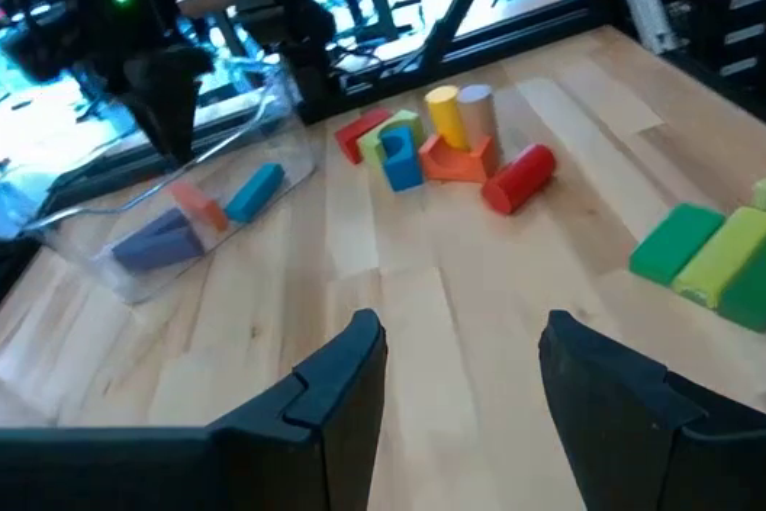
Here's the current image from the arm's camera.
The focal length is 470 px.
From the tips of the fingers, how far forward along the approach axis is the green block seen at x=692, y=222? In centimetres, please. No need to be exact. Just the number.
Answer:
19
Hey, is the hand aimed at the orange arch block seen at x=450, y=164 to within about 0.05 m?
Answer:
Yes.
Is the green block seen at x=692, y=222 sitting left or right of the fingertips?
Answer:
right
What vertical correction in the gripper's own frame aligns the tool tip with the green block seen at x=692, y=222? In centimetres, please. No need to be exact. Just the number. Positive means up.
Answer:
-3
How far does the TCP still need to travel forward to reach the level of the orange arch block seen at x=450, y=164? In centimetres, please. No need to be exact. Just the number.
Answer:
32
